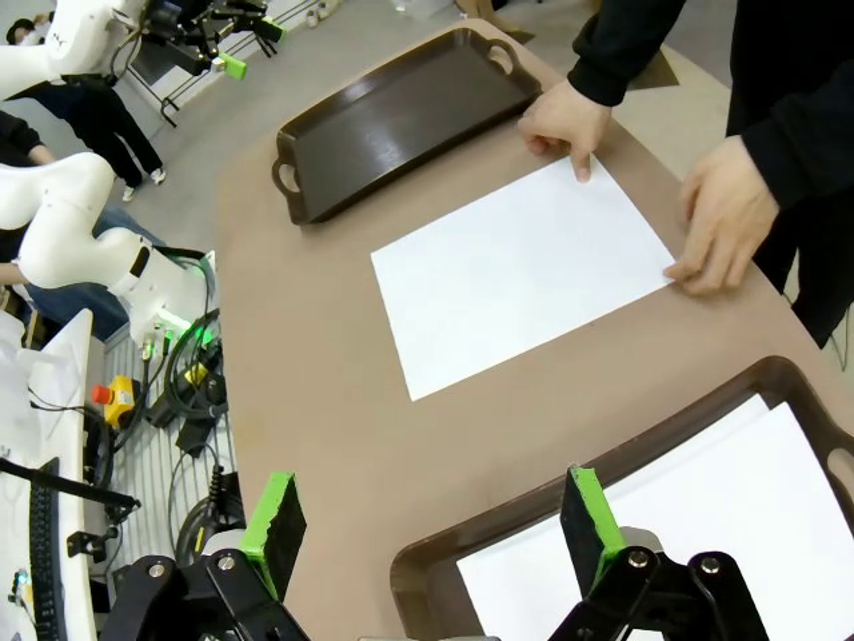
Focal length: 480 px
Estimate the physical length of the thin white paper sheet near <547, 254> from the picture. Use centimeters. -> It's about 30cm long.
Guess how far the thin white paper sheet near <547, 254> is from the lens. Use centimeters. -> The camera is 49cm from the thin white paper sheet near <547, 254>.
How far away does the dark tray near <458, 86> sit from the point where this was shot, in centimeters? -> Estimated at 68cm.
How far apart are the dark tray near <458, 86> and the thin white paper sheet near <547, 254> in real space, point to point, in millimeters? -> It's about 367mm.
